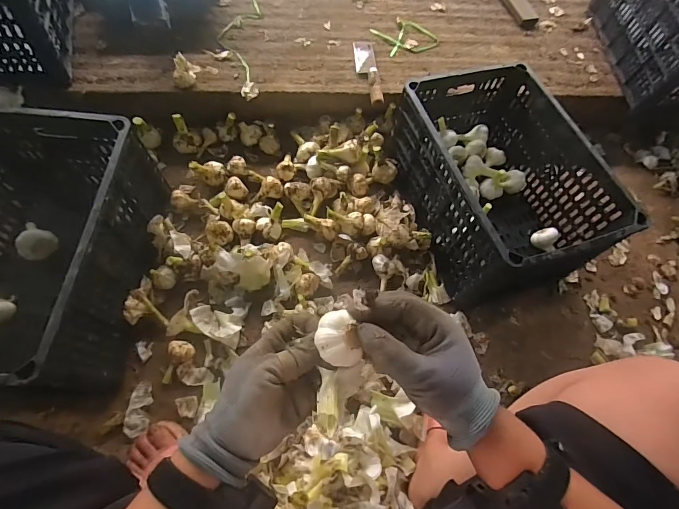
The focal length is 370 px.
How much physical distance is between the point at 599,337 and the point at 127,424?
0.952 metres

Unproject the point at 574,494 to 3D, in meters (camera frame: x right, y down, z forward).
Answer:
(0.173, 0.176, 0.272)

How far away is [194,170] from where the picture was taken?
81.0 cm

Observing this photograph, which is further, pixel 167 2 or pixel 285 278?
pixel 167 2

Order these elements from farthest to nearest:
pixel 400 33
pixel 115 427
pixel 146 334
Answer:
pixel 400 33, pixel 146 334, pixel 115 427

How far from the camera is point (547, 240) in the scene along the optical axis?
812mm

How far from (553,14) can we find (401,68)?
0.565 metres

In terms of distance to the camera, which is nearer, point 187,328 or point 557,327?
point 187,328

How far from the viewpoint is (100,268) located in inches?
23.79

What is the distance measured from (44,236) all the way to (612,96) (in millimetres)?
1390

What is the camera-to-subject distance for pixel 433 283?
2.650 ft

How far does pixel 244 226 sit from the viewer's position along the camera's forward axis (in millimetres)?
802

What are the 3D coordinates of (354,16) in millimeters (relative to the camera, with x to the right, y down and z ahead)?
(42, -671, 1043)

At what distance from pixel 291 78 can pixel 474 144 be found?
1.579 ft

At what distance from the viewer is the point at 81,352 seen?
579 millimetres

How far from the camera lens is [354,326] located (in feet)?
0.966

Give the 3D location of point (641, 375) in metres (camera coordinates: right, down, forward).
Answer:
(0.273, 0.109, 0.334)

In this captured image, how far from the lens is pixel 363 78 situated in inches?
36.25

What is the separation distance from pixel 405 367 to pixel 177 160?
901 millimetres

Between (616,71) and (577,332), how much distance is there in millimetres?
739

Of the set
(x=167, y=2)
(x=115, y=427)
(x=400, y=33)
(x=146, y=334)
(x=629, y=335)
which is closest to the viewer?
(x=115, y=427)

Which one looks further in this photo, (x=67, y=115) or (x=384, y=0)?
(x=384, y=0)

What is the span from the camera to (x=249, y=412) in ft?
0.925
